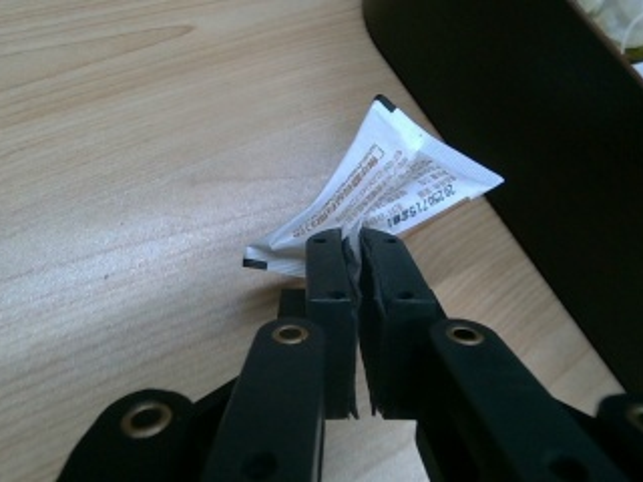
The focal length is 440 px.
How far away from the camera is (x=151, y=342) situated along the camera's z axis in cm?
11.5

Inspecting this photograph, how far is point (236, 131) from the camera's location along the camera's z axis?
0.143 meters

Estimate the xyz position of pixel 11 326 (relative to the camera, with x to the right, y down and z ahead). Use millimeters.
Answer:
(-79, 22, 108)

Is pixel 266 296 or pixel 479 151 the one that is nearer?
pixel 266 296

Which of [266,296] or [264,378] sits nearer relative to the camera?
[264,378]

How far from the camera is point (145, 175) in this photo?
0.131 meters

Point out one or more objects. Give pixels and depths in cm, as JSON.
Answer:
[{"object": "white printed sachet", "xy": [384, 189], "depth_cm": 10.7}]

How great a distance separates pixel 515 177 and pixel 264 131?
0.084 meters

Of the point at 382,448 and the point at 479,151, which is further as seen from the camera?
the point at 479,151

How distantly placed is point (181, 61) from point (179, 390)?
0.352 ft

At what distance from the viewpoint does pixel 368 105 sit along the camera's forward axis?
0.527 feet

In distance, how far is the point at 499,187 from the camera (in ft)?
0.495

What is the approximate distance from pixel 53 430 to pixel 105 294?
0.115 feet

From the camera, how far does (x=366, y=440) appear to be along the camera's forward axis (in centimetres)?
12.0

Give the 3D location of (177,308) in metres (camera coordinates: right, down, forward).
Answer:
(-0.040, 0.019, 0.120)

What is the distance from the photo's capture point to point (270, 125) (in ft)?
0.483

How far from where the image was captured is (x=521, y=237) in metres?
0.152

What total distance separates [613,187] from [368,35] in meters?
0.105
